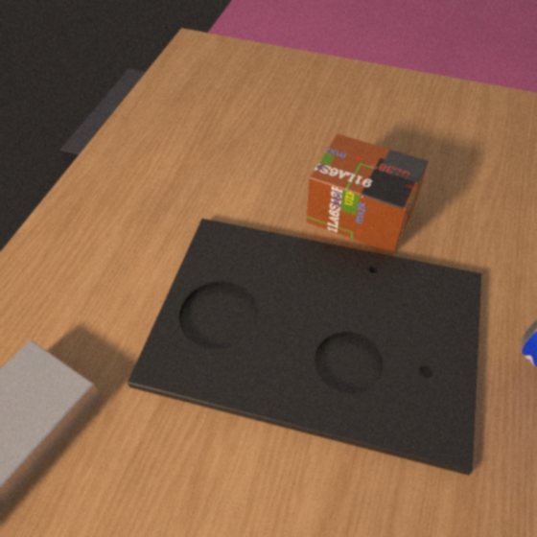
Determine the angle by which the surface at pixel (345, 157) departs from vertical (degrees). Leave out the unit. 90
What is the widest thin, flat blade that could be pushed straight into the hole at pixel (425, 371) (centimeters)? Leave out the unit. 0.8
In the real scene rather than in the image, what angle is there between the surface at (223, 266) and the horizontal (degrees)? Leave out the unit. 0
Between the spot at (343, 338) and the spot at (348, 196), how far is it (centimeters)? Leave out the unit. 9.9
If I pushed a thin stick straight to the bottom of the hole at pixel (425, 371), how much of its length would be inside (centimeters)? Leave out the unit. 0.3
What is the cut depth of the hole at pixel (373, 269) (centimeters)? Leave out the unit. 0.6
